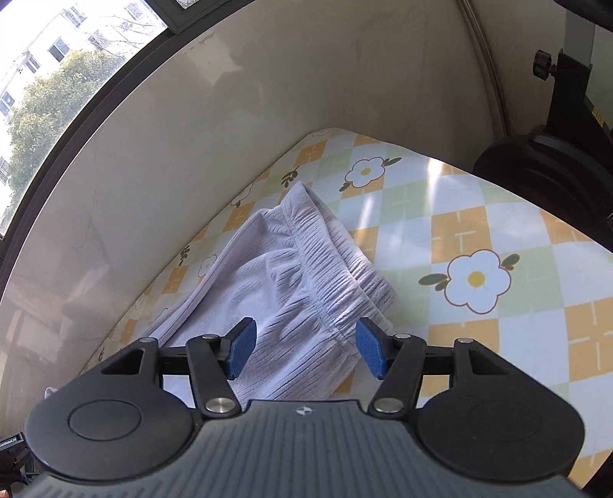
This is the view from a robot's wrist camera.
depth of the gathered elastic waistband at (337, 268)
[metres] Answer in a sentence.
From where the picture was taken, the gathered elastic waistband at (337, 268) is about 0.212 m away.
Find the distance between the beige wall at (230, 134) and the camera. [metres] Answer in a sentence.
The range from the camera to the beige wall at (230, 134) is 0.442 m.
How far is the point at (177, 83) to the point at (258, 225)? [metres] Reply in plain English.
Straight-line distance, the point at (177, 83) to the point at (258, 225): 0.273 m.
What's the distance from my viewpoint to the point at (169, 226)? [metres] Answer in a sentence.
The point at (169, 226) lies at roughly 0.481 m from the camera.
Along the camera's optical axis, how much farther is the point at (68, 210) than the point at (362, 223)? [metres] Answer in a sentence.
The extra depth of the point at (68, 210) over the point at (362, 223) is 0.084 m.
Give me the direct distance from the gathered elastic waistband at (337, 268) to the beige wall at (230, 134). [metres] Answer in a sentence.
Between the gathered elastic waistband at (337, 268) and the beige wall at (230, 134), the distance is 0.341 m.
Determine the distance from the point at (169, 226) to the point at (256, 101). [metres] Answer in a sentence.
The direct distance between the point at (169, 226) and the point at (256, 101) works out to 0.267 m.
